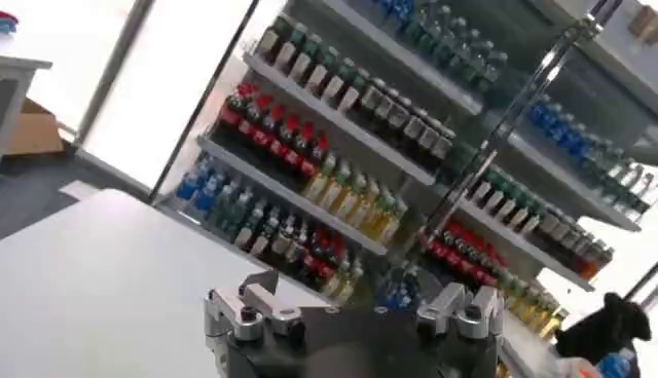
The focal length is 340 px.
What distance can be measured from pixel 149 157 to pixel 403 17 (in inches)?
59.83

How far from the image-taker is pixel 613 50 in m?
1.262

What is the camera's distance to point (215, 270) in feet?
1.732

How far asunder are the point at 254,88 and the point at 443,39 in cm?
78.6

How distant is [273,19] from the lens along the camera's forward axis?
1321 millimetres

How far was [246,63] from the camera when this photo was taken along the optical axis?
4.188 feet

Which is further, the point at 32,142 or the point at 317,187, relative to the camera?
the point at 32,142

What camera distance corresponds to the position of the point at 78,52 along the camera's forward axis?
5.828ft

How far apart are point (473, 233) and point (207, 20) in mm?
1720

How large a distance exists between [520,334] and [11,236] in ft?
4.751

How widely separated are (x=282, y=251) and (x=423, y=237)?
570mm

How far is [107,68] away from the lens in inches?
69.19

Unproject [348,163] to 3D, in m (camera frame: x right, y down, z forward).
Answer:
(0.079, -0.130, 1.495)

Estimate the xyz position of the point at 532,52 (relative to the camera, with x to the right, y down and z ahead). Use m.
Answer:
(0.774, -0.539, 1.289)

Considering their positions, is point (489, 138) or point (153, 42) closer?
point (489, 138)

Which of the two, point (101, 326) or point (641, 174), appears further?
point (641, 174)

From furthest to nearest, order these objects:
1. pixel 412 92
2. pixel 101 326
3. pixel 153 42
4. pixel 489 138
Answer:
pixel 153 42 → pixel 412 92 → pixel 489 138 → pixel 101 326

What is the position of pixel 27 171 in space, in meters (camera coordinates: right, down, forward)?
(-1.464, -0.108, 1.627)

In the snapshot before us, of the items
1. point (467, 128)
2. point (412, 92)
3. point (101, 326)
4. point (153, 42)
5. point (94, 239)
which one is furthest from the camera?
point (153, 42)

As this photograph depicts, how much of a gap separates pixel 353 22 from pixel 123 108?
1.362 metres

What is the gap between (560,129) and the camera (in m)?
1.450

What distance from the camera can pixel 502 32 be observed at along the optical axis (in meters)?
1.397

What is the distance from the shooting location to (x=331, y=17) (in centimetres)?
142.2
